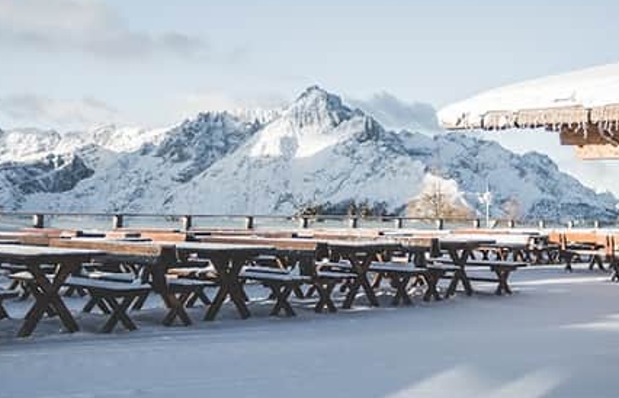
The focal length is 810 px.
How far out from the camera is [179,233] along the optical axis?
9.33 m

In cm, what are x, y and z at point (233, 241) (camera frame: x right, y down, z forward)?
(-79, 44, 831)

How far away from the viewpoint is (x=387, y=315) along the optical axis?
25.1 ft

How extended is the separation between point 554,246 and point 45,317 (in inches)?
462

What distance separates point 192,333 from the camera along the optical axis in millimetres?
6138

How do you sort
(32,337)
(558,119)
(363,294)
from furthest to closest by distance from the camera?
(558,119)
(363,294)
(32,337)

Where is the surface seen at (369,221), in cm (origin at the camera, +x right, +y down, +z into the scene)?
(143, 53, 1937)

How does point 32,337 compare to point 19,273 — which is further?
point 19,273

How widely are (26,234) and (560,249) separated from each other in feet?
35.5

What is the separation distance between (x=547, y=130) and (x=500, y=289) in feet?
16.3

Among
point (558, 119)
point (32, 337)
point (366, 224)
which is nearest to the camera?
point (32, 337)

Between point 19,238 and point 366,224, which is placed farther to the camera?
point 366,224

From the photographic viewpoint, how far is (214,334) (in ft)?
20.0

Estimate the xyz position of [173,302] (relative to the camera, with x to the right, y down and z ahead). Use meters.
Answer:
(-1.10, 0.84, 6.49)

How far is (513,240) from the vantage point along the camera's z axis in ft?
48.3

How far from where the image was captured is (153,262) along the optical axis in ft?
20.9

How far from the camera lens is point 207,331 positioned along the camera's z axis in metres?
6.24

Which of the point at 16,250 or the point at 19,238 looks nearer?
the point at 16,250

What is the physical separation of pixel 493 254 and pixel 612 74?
11.1m

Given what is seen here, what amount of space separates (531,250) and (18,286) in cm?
1025

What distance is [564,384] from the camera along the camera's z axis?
181 inches

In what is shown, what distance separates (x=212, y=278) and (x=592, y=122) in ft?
23.9

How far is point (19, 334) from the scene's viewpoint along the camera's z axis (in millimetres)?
5685
